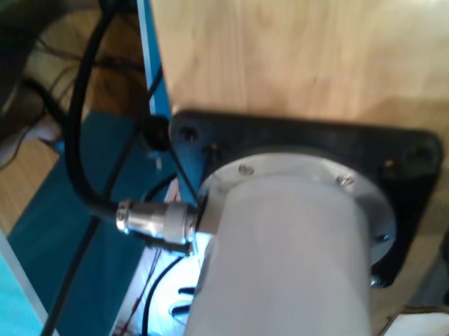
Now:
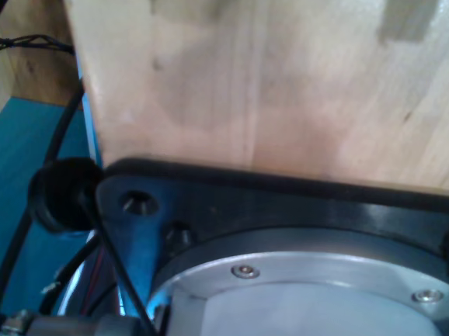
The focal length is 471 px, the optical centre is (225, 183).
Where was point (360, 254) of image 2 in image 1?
[302, 156]
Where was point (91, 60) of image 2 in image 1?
[166, 59]
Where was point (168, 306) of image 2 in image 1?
[207, 195]
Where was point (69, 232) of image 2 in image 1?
[153, 151]
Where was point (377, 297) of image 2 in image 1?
[317, 183]
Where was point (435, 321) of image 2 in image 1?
[356, 202]
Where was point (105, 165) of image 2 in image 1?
[173, 114]
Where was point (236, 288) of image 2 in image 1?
[243, 182]
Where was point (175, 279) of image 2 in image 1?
[209, 177]
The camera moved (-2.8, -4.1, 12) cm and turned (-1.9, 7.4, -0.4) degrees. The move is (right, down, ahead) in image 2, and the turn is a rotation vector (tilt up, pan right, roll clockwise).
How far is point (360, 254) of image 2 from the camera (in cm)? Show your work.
Match in image 1: (302, 156)
Lens distortion: small
With the camera's turn undone = (302, 156) rotated by (1.9, -7.4, 0.4) degrees = (241, 141)
Disparity in x = 241 − 360 = -119 px
Pixels from centre = 241 − 225 = 16 px
Depth = (focal length × move right − pixels from centre × move ahead) ÷ disparity = (471 × (-2.8) − 16 × 12) ÷ (-119) = (-1318.8 − 192) ÷ (-119) = -1510.8 ÷ (-119) = 12.7 cm
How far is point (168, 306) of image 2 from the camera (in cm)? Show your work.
Match in image 1: (207, 195)
Lens distortion: small
With the camera's turn undone = (207, 195) rotated by (1.9, -7.4, 0.4) degrees = (145, 179)
Disparity in y = 179 − 306 = -127 px
Pixels from centre = 179 − 183 = -4 px
Depth = (focal length × move down − pixels from centre × move ahead) ÷ disparity = (471 × (-4.1) − (-4) × 12) ÷ (-127) = (-1931.1 − (-48)) ÷ (-127) = -1883.1 ÷ (-127) = 14.8 cm
